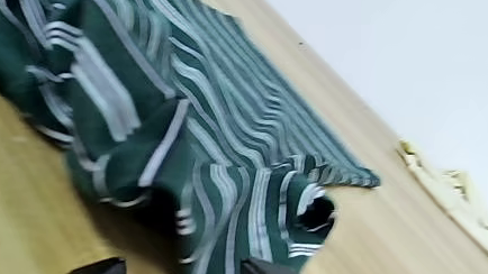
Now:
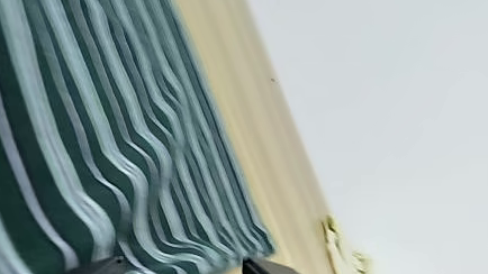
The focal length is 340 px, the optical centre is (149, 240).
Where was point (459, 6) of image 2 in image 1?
out of view
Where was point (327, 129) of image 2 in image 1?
[372, 35]
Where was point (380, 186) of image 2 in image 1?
[447, 65]
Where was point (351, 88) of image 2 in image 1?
out of view
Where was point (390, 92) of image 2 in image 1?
out of view
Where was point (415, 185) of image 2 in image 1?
[481, 50]
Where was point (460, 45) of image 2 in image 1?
out of view
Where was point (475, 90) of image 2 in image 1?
out of view
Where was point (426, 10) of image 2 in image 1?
out of view
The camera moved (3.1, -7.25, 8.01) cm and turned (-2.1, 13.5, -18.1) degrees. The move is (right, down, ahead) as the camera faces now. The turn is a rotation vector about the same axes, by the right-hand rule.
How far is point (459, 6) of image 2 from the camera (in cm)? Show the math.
Match in image 1: out of view, so can't triangulate
Estimated depth ~ 46.0 cm
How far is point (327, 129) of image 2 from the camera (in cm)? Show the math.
Match in image 1: (372, 35)
Lens distortion: small
Without the rotation = (372, 35) rotated by (2.1, -13.5, 18.1) degrees = (321, 105)
Shift in y = 105 - 129 = -24 px
Pixels from centre = 105 - 240 = -135 px
Depth = (focal length * move down - pixels from centre * move ahead) / shift = (340 * (-7.25) - (-135) * 8.01) / (-24) = (-2465 - (-1081.35)) / (-24) = -1383.65 / (-24) = 57.7 cm
